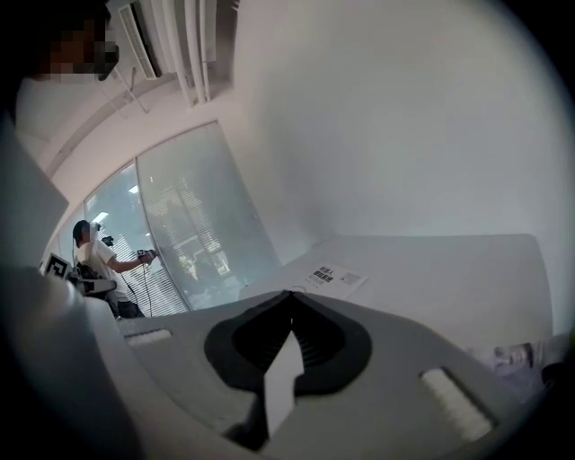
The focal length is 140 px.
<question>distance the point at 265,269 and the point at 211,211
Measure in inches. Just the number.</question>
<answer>30.2</answer>
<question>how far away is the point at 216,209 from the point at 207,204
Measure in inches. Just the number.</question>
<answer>4.0</answer>
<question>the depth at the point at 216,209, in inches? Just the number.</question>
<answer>46.5</answer>
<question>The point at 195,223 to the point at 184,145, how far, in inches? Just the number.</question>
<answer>32.6</answer>
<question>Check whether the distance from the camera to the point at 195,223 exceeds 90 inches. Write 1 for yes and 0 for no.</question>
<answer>0</answer>
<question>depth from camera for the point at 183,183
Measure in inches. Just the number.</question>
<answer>42.4</answer>
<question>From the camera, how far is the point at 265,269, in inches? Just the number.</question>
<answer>51.6</answer>
